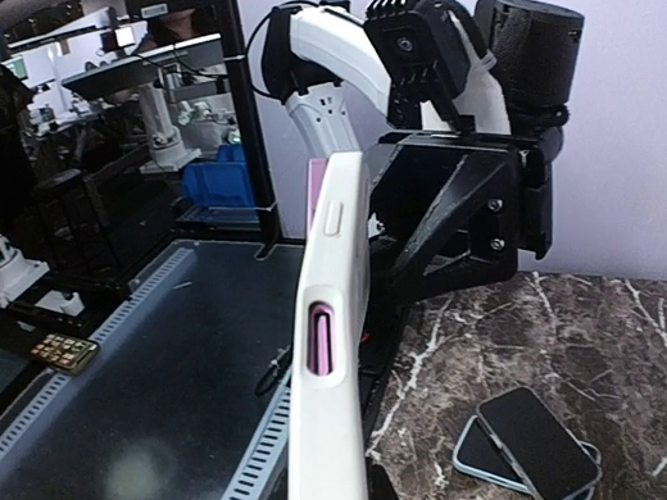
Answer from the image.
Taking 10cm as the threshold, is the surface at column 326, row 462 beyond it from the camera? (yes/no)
No.
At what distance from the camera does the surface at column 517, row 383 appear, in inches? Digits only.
19.0
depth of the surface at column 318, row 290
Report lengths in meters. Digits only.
0.093
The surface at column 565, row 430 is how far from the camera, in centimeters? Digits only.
38.9
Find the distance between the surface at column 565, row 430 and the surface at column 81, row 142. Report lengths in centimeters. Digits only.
389.3
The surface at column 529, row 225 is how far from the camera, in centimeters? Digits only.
20.8
